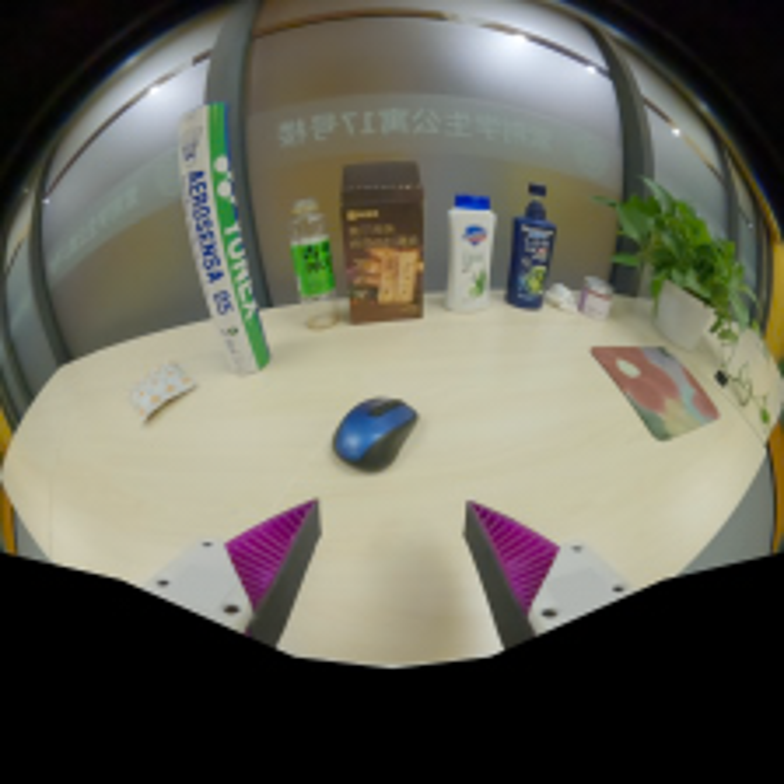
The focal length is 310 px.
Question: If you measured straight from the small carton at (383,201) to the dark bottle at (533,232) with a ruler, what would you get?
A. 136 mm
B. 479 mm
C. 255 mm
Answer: C

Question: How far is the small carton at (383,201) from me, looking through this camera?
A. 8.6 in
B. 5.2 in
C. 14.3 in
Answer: C

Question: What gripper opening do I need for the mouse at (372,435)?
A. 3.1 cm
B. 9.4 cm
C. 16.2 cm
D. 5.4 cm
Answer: D

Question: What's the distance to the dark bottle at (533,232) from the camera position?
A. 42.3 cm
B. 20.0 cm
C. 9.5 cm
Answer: A

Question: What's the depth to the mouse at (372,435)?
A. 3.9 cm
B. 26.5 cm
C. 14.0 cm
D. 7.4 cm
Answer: B

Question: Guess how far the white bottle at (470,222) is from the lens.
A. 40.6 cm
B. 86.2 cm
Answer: A

